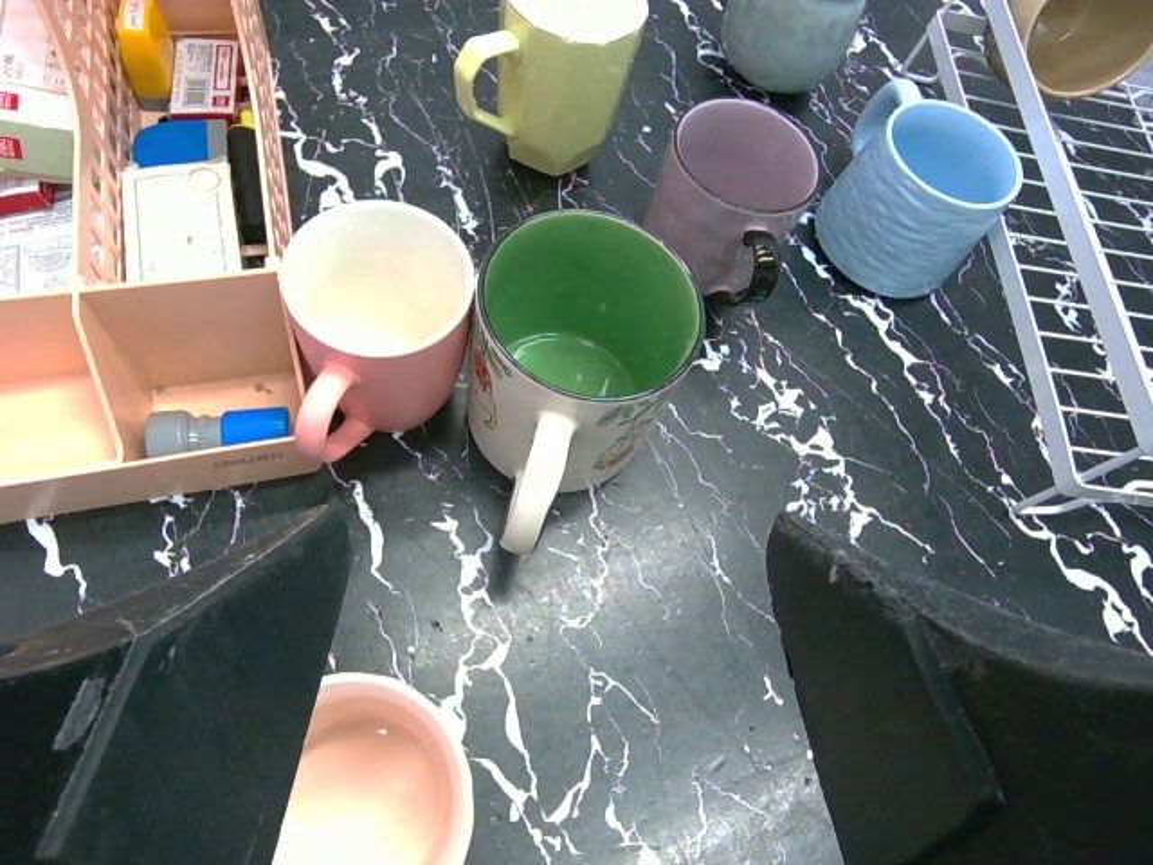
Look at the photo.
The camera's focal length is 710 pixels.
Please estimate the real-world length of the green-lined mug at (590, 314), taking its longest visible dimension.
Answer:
138mm
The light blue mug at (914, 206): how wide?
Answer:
93mm
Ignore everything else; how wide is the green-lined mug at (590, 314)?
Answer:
93mm
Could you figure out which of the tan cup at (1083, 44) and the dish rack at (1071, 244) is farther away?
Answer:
the tan cup
